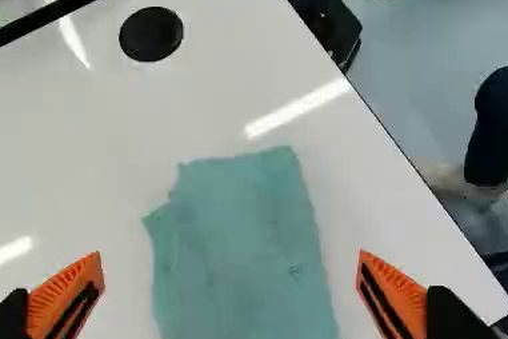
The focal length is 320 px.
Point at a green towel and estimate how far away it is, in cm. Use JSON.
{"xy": [246, 271], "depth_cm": 33.1}
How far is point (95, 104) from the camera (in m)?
0.418
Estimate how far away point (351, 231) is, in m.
0.353
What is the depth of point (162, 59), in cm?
42.9
